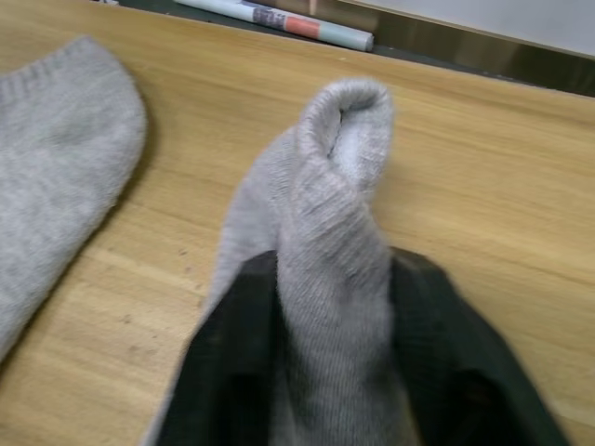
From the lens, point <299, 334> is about 7.5 centimeters away.
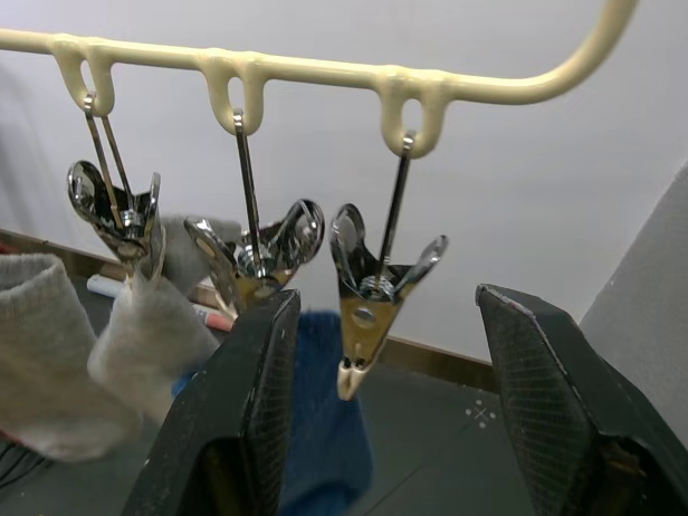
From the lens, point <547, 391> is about 7.0 centimeters away.
